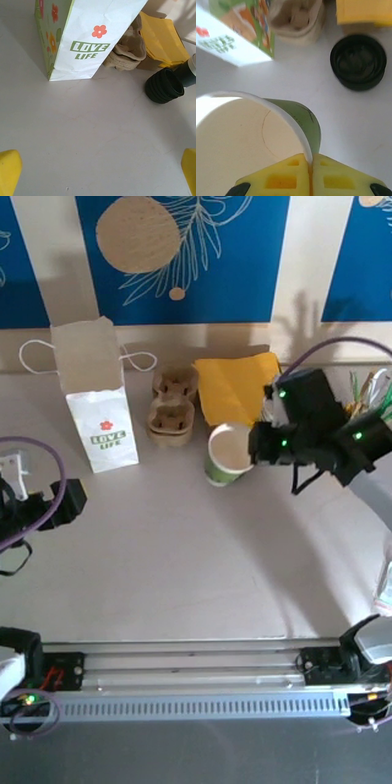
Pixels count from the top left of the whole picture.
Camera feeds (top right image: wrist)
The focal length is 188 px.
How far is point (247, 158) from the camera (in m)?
0.145
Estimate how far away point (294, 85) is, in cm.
42.3
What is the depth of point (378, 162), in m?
0.334
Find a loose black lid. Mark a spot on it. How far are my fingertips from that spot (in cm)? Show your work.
Where the fingertips would meet: at (310, 162), depth ≈ 9.4 cm
Loose black lid: at (358, 62), depth ≈ 32.4 cm
Forward = object depth - fingertip depth = 32.4 - 9.4 = 23.0 cm
Right of the fingertips ≈ 8.6 cm
Down from the fingertips ≈ -9.3 cm
Straight-line distance = √(forward² + right² + down²) = √(23.0² + 8.6² + (-9.3)²) = 26.3 cm
